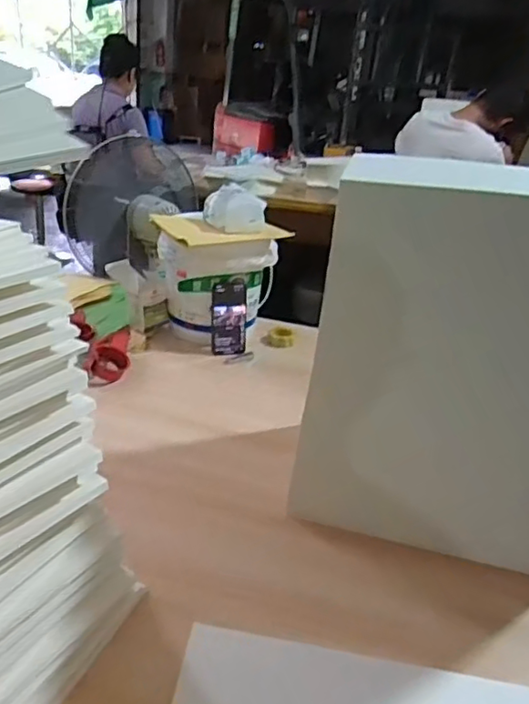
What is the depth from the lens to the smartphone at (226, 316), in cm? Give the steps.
Edges: (231, 277), (231, 357)
Physical size across the view ≈ 17.2 cm
Size in pixels = 357 − 277 = 80 px
Focal length ≈ 600 px
Distance = focal length × physical size ÷ size in pixels = 600 × 17.2 ÷ 80 = 129.0 cm
